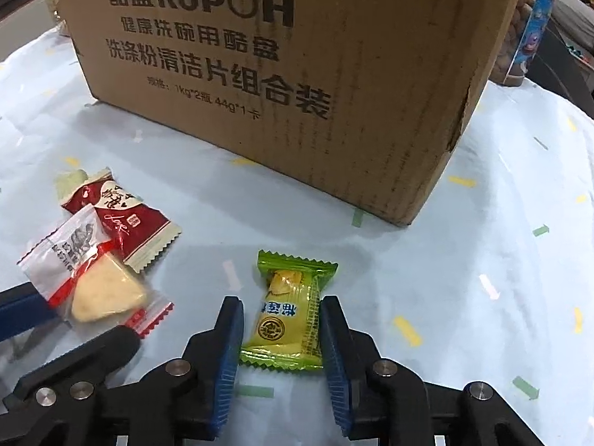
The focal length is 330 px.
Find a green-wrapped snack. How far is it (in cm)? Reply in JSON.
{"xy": [285, 340], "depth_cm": 11.2}
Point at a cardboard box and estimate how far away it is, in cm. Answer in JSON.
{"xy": [309, 13], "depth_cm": 8.8}
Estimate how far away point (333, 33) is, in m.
0.090
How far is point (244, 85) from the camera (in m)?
0.128
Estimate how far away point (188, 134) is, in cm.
18.1
